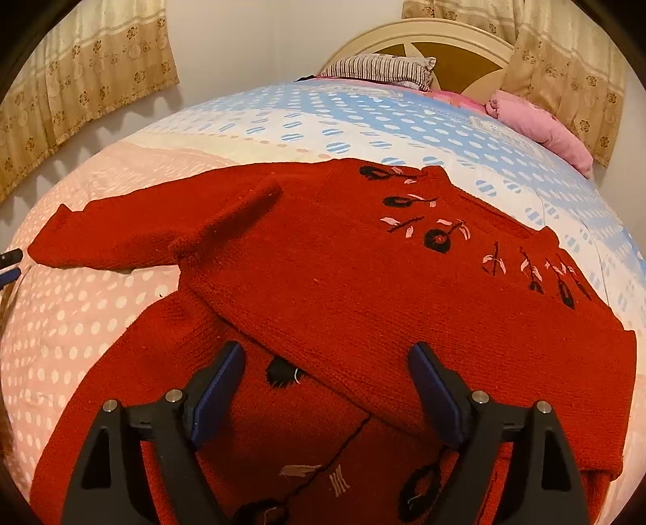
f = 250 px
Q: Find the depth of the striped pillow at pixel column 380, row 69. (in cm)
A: 96.0 cm.
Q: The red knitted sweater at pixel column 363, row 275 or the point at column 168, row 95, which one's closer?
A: The red knitted sweater at pixel column 363, row 275.
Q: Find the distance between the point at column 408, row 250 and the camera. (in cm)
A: 14.6 cm.
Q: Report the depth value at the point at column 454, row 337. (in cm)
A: 10.8 cm.
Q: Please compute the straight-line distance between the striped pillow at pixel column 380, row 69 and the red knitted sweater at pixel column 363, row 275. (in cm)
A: 141.9 cm.
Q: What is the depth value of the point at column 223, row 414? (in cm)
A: 7.8 cm.
